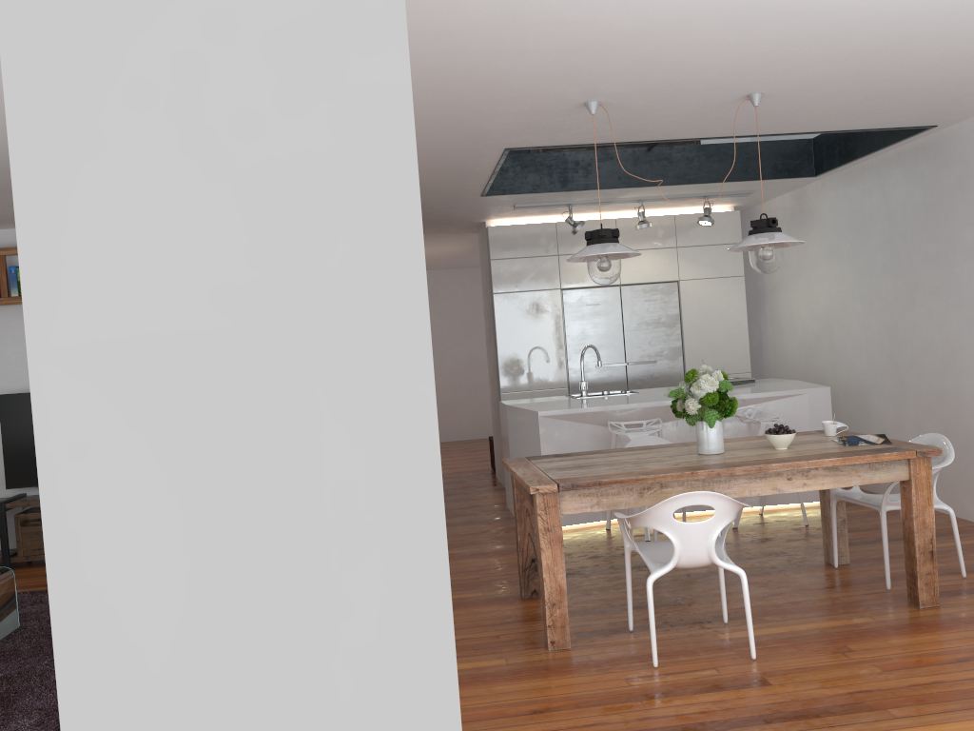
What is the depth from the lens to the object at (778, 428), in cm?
417.2
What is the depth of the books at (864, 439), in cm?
420.9
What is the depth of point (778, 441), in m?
4.133
